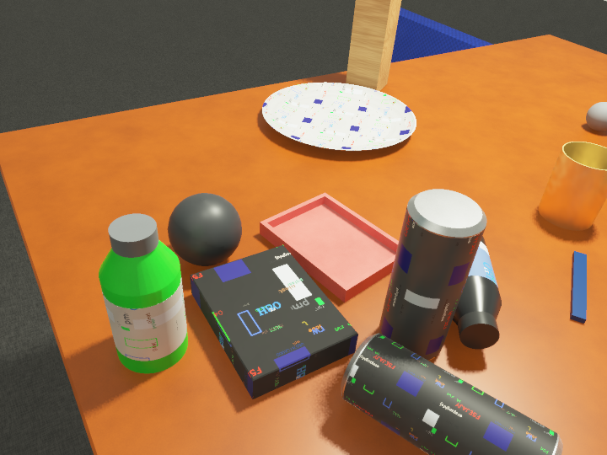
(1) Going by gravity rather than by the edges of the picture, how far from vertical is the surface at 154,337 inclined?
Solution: about 0 degrees
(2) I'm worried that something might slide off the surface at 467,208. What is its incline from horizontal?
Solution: about 0 degrees
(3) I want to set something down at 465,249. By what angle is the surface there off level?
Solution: about 90 degrees
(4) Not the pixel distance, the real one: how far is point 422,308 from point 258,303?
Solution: about 13.0 centimeters
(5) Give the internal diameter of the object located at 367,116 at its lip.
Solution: about 21.5 centimeters
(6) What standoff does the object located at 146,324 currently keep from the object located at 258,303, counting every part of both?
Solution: about 2.0 centimeters
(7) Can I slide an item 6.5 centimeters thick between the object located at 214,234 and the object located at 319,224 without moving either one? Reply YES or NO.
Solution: NO
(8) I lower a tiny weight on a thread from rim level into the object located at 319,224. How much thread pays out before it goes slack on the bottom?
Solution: about 1.0 centimeters
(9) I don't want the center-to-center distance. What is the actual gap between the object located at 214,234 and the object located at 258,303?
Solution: about 0.8 centimeters
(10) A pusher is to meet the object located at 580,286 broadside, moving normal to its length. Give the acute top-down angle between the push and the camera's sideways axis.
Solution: about 21 degrees
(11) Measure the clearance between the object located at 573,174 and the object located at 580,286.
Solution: about 4.5 centimeters
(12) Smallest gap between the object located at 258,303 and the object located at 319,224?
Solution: about 1.1 centimeters
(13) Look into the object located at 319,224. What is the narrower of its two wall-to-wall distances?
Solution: about 8.0 centimeters
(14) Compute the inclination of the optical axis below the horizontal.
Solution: about 38 degrees
